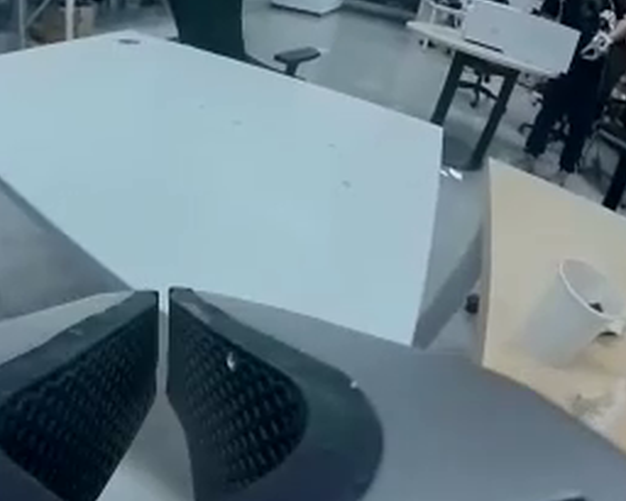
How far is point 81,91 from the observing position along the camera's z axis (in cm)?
45.0

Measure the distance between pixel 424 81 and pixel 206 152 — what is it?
422.7 cm

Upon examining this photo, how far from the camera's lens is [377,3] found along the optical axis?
5.795 metres

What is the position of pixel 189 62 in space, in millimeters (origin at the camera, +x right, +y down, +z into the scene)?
(-234, -376, 657)

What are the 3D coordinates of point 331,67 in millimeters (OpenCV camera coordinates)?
(289, -1869, 3710)

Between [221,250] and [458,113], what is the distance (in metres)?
3.599

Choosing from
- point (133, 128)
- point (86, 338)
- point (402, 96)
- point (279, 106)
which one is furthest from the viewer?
point (402, 96)

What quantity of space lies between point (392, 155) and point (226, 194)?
281 millimetres

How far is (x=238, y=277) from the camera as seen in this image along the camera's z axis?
0.313m

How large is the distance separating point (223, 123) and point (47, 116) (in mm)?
254

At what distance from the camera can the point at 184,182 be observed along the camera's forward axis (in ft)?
1.237

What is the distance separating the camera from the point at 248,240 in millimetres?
347

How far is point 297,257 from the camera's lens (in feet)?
1.149

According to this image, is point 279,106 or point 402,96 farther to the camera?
point 402,96

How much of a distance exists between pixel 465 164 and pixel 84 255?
2.564 meters

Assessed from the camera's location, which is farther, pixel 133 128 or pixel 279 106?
pixel 279 106

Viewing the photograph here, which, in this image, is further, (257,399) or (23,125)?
(23,125)

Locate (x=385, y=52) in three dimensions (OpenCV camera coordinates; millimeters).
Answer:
(1140, -2575, 4809)

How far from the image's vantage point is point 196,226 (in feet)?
1.113

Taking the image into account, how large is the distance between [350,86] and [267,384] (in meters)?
3.595

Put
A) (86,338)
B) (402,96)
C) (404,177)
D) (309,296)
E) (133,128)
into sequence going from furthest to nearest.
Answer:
(402,96) → (404,177) → (133,128) → (309,296) → (86,338)

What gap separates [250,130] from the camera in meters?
0.500

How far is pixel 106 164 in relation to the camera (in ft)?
1.163
